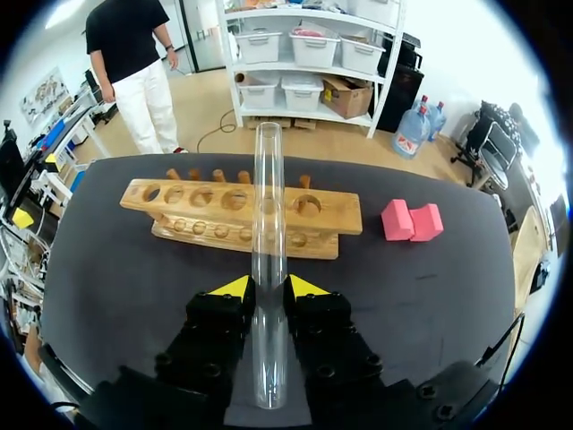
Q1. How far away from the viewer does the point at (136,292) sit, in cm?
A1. It's about 18.4 centimetres away.

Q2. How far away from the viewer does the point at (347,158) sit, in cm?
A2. It's about 131.5 centimetres away.

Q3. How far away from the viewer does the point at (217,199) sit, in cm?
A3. It's about 15.3 centimetres away.

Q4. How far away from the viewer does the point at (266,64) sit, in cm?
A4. It's about 99.9 centimetres away.

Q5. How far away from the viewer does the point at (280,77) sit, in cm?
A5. It's about 126.3 centimetres away.

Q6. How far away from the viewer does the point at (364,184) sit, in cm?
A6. It's about 26.3 centimetres away.

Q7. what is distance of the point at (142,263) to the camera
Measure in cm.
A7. It's 20.6 centimetres away.

